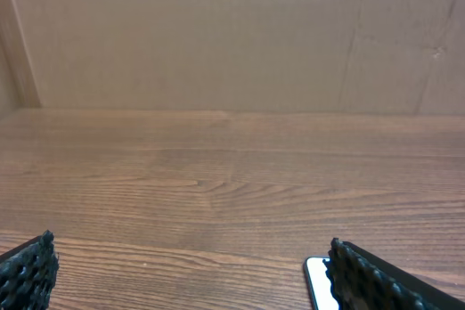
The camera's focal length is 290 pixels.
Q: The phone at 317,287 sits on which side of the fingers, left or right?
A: Right.
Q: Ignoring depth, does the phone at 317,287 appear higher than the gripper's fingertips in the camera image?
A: No.
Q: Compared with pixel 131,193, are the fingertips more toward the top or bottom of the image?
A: Bottom.
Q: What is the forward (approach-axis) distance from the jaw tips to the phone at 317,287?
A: 10.6 centimeters.
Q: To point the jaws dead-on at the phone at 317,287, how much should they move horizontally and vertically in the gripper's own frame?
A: Right by 11.0 centimeters and down by 15.1 centimeters.
